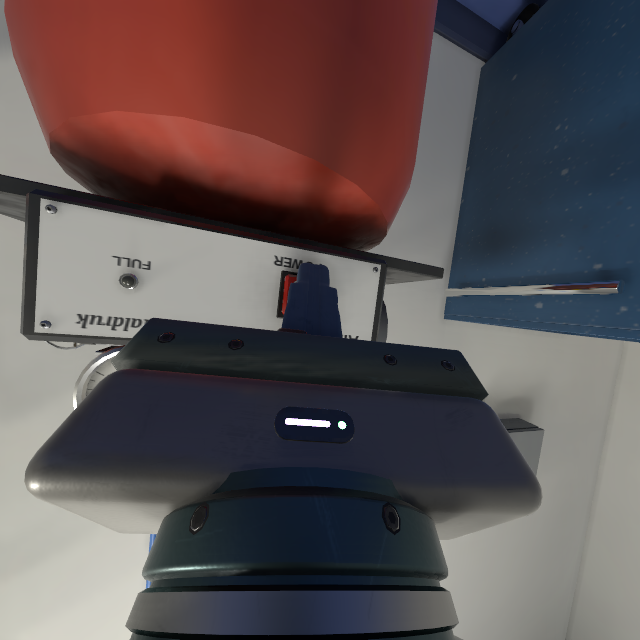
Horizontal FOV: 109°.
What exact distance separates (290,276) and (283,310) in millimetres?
25

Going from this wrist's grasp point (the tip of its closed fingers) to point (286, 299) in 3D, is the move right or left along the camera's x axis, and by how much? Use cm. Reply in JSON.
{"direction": "left", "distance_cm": 1.9}

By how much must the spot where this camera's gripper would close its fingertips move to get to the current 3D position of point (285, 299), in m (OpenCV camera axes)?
(-0.020, 0.016, 0.002)

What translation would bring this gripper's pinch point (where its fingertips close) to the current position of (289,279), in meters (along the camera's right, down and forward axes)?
(-0.017, 0.002, 0.002)

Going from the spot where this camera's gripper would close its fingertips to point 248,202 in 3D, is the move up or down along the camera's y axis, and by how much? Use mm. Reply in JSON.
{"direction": "up", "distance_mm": 64}

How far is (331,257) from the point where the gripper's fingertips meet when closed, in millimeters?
29

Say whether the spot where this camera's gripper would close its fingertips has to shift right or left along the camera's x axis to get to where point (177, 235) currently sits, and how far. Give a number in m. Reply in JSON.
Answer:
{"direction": "left", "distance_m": 0.088}

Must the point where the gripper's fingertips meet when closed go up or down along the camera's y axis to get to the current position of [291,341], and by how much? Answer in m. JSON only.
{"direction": "down", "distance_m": 0.038}

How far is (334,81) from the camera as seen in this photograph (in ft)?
0.462

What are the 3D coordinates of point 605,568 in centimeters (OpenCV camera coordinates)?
(145.2, 126.3, 114.3)

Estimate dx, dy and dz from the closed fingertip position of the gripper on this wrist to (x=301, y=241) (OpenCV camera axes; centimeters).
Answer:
(-1.1, -3.9, 4.1)

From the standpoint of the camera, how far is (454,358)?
0.265 feet

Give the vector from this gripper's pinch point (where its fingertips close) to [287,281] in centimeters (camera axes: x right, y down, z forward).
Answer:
(-1.8, 0.3, 0.2)

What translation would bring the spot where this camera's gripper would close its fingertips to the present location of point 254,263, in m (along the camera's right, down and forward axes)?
(-0.042, -0.010, 0.001)

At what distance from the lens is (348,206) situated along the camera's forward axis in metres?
0.200

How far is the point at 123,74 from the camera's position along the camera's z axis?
4.94 inches

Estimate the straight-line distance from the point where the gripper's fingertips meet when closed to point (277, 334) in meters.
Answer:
0.092

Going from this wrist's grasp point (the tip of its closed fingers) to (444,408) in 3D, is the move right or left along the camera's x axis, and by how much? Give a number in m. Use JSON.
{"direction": "right", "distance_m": 0.040}
